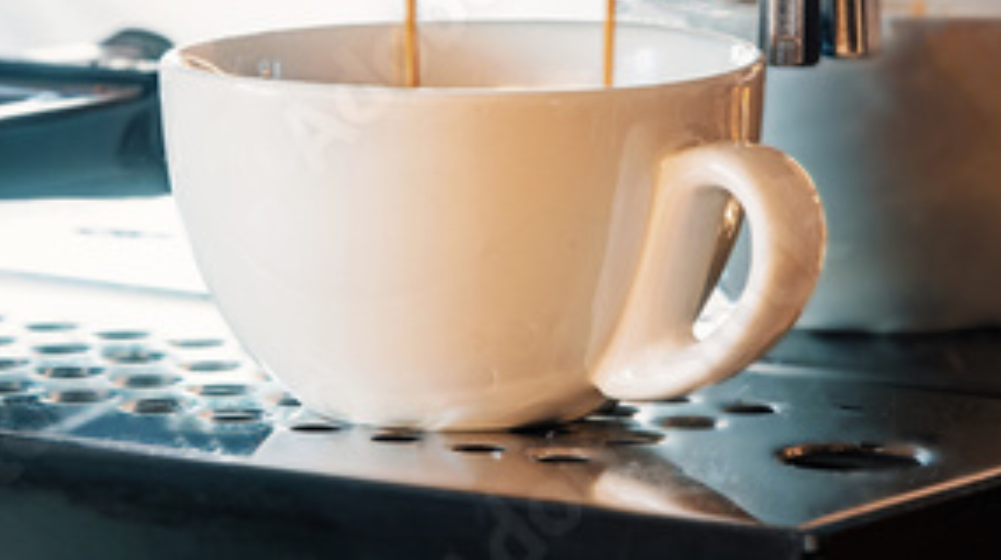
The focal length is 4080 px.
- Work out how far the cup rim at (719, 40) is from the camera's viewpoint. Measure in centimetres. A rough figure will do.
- 65 cm
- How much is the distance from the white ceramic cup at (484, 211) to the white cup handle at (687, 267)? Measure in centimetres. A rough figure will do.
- 3 cm
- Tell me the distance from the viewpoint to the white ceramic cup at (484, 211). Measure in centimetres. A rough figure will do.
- 60 cm
